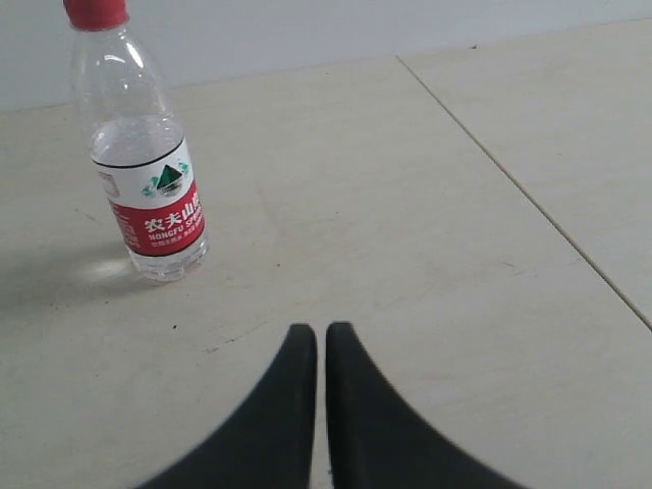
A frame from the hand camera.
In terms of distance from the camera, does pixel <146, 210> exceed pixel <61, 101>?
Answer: Nope.
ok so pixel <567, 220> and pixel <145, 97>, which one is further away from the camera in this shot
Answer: pixel <567, 220>
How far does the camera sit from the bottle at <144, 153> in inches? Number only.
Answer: 13.1
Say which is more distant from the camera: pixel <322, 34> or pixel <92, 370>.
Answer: pixel <322, 34>
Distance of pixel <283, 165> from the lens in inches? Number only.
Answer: 21.1
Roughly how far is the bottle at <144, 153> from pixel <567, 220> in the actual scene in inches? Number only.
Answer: 14.9
